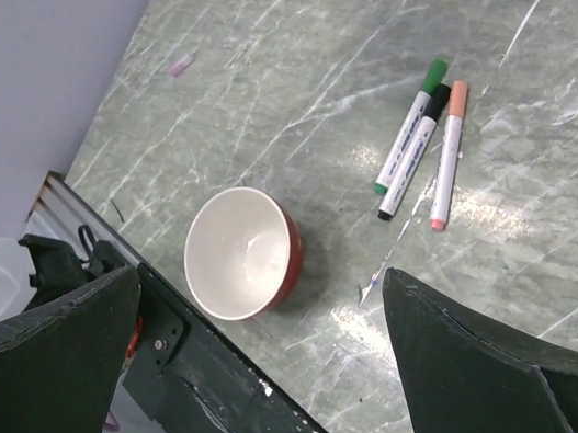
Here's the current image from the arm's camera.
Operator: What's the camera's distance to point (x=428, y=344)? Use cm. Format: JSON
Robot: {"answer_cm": 11}
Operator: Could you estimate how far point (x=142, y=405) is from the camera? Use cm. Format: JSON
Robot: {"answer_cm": 47}
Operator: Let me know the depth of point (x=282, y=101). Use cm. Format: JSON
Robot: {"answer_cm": 46}
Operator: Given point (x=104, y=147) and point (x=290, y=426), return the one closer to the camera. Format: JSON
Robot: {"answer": "point (x=290, y=426)"}
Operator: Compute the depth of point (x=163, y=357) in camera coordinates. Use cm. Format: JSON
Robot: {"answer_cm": 46}
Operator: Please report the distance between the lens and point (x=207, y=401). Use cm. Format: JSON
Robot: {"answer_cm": 43}
